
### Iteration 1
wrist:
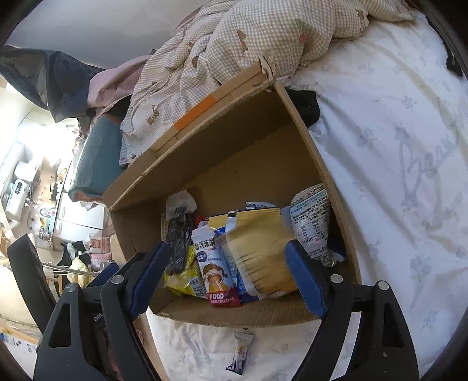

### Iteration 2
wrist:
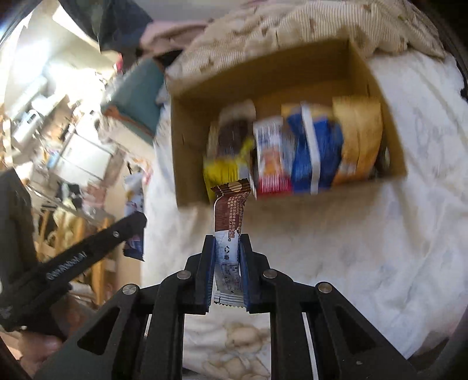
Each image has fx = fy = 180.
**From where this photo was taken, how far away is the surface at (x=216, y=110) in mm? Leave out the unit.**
311

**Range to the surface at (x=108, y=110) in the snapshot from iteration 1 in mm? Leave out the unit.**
665

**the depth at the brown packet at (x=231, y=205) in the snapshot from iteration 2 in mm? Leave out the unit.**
124

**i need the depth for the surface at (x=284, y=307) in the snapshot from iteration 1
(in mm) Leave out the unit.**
145

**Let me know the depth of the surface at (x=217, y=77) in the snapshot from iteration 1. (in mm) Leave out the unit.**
329

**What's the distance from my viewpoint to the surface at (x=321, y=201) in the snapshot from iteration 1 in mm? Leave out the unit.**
147

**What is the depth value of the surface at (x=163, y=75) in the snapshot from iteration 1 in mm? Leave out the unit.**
469

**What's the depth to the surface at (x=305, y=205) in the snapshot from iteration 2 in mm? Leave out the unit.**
234

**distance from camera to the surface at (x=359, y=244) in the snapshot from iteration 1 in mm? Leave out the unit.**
159

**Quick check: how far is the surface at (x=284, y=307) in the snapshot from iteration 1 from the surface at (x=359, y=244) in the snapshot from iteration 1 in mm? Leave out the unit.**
109

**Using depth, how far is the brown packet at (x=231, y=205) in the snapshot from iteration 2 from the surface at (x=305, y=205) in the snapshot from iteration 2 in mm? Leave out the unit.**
153

